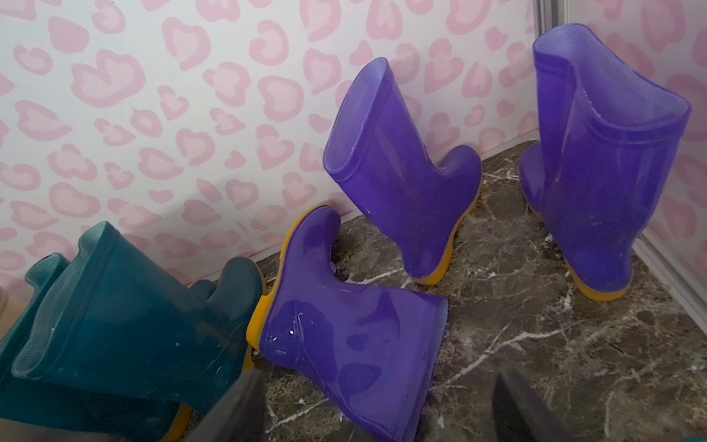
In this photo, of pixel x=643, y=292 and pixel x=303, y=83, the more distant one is pixel x=303, y=83.
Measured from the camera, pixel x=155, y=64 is 493 millimetres away.
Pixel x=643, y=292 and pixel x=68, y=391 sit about 661 millimetres from each other.
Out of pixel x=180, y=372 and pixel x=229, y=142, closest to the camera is pixel x=180, y=372.
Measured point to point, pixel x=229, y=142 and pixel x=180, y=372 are 313 millimetres apart.
